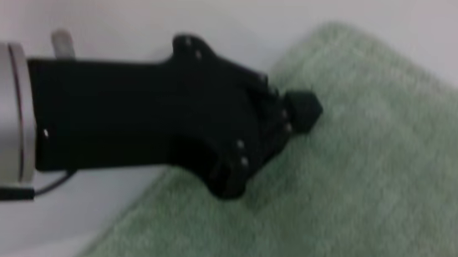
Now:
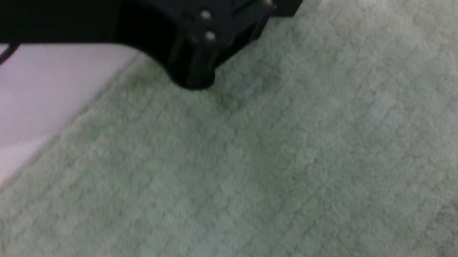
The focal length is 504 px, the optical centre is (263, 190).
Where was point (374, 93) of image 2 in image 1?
[381, 190]
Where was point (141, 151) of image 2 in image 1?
[182, 241]
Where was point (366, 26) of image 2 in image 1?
[372, 134]
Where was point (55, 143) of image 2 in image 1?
[109, 235]
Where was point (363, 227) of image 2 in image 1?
out of view
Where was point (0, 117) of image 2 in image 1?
[62, 213]
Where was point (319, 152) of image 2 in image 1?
[335, 241]
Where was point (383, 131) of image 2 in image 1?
[390, 223]
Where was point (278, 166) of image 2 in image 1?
[300, 254]
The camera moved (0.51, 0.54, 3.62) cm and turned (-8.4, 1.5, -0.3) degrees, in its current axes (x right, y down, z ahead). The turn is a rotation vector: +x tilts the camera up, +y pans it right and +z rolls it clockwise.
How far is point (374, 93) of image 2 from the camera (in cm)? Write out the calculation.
Match in image 1: (381, 190)
Lens distortion: small
Without the rotation = (381, 190) rotated by (8.4, -1.5, 0.3) degrees = (369, 116)
Disparity in y = 116 - 93 = 23 px
Pixels from centre = 116 - 190 = -74 px
Depth = (focal length * move down - pixels from centre * move ahead) / disparity = (504 * 0.54 - (-74) * 3.62) / 23 = (272.16 - (-267.88)) / 23 = 540.04 / 23 = 23.5 cm
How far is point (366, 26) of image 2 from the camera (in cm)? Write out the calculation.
Match in image 1: (372, 134)
Lens distortion: small
Without the rotation = (372, 134) rotated by (8.4, -1.5, 0.3) degrees = (362, 58)
Disparity in y = 58 - 26 = 32 px
Pixels from centre = 58 - 190 = -132 px
Depth = (focal length * move down - pixels from centre * move ahead) / disparity = (504 * 0.54 - (-132) * 3.62) / 32 = (272.16 - (-477.84)) / 32 = 750 / 32 = 23.4 cm
